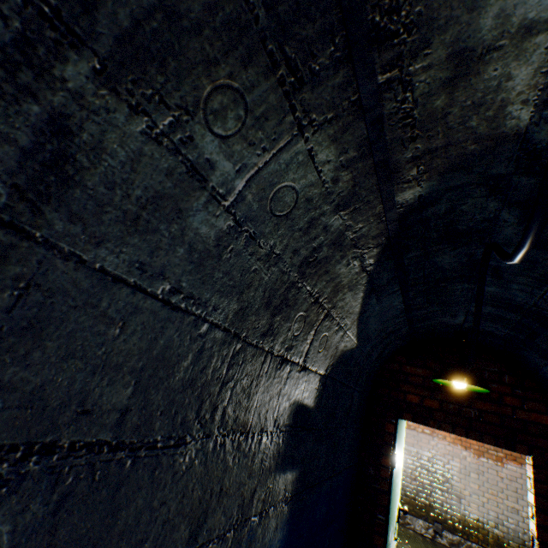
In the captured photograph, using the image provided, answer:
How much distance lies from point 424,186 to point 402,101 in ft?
1.34

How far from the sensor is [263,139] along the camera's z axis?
0.76 meters

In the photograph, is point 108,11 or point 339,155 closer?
point 108,11

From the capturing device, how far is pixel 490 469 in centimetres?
580

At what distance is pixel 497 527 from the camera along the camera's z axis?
214 inches

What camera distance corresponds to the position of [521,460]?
18.5ft

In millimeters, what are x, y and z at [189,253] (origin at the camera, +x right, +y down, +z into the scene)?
(-230, -57, 746)

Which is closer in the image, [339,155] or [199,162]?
[199,162]

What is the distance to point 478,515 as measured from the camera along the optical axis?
5.61 meters

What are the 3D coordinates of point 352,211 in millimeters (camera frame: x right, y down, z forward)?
(328, -260, 1146)

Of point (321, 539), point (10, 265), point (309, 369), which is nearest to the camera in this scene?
point (10, 265)

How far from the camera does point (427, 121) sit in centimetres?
88

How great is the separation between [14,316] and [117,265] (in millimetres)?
190

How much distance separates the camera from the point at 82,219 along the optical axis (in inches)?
20.9

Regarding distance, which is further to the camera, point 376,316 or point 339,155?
point 376,316

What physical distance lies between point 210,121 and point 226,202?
21 centimetres

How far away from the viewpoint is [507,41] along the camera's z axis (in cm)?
69

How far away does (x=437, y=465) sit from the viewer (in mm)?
6203

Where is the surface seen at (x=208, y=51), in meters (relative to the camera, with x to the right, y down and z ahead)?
(-0.14, -0.47, 0.57)

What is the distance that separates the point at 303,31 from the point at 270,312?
34.4 inches

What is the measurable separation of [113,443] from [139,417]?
0.07m

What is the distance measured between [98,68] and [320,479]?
237 centimetres

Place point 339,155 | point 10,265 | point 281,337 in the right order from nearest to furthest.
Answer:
point 10,265
point 339,155
point 281,337
